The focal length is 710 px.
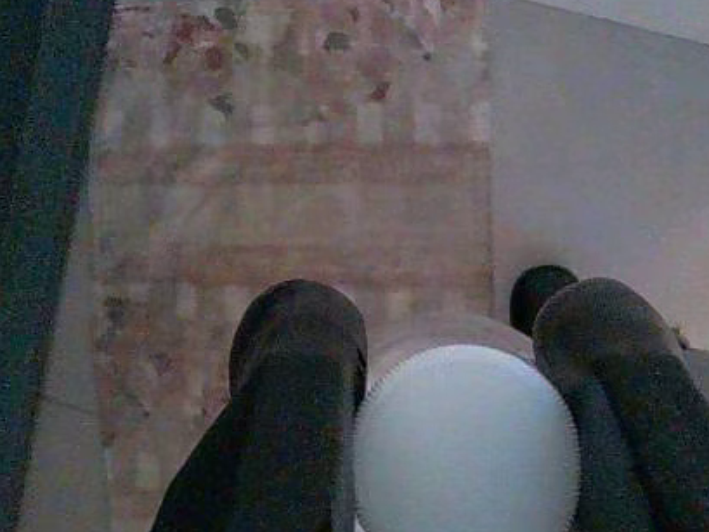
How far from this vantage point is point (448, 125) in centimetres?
61.6

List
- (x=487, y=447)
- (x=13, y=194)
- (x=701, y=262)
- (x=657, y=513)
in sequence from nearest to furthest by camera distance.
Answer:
(x=657, y=513), (x=487, y=447), (x=701, y=262), (x=13, y=194)

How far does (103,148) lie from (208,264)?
148mm

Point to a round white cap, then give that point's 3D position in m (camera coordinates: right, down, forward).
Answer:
(465,456), at (0.013, 0.022, 0.081)

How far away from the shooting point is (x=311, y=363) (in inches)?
3.15

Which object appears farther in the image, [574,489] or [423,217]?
[423,217]

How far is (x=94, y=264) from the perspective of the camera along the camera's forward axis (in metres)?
0.698

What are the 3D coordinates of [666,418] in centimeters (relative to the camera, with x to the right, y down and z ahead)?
(3.1, 1.5, 6.7)

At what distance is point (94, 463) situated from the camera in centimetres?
72.4

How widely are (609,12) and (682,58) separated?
73 mm

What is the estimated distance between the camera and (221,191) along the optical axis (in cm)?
66.6

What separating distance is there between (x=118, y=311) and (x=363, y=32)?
1.147 ft

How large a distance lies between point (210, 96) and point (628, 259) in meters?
0.401

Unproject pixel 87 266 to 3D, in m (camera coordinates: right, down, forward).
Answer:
(-0.256, 0.000, 0.700)

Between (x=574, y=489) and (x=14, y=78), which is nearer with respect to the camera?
(x=574, y=489)

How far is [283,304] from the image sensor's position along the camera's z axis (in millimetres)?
95

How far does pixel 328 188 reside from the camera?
0.645 m

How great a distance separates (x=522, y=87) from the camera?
0.601 m
